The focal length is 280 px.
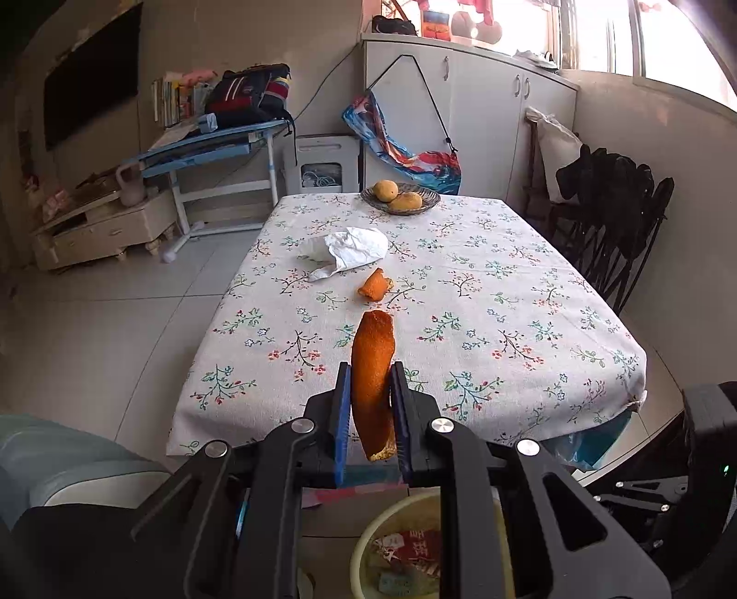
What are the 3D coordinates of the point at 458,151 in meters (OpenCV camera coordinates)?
(0.450, -0.732, 1.216)

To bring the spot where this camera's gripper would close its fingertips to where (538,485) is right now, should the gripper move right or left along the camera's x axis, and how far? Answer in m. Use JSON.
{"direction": "right", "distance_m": 0.040}

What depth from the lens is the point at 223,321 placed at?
26.4 cm

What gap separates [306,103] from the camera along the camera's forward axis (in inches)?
47.44

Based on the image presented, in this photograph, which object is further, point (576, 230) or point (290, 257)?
point (576, 230)

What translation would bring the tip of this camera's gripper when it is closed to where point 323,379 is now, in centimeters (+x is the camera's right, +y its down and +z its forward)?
(-3.4, 2.8, 8.5)

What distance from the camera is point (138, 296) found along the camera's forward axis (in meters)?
0.982

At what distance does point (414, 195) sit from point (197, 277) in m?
1.040

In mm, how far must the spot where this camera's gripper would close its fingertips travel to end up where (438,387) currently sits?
104

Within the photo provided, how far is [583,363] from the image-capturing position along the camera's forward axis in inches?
8.43

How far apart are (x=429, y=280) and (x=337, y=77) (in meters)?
1.389

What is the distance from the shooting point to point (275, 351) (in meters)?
0.237

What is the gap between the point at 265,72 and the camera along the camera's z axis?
84.3cm

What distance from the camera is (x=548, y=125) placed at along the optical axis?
1.022 meters

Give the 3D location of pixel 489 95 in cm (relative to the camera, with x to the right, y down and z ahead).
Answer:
(59.8, -99.7, 102.4)

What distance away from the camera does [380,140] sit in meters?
1.129

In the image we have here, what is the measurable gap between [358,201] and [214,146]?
2.810 ft

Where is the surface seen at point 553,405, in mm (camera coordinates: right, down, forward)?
(159, 90, 192)

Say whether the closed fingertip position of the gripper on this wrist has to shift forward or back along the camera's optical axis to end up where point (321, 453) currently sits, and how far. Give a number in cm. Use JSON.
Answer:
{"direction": "back", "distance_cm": 6.0}

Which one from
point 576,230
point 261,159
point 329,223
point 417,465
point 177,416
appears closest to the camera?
point 417,465

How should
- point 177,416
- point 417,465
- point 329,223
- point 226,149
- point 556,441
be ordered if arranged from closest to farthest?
point 417,465 < point 177,416 < point 556,441 < point 329,223 < point 226,149

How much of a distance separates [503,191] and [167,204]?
188.5 centimetres

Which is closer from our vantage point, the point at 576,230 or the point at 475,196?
the point at 576,230

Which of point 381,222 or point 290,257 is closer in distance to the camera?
point 290,257

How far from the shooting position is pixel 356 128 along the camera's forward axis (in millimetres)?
1090

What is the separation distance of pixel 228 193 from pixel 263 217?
0.269 meters

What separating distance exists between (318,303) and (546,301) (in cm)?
26.8
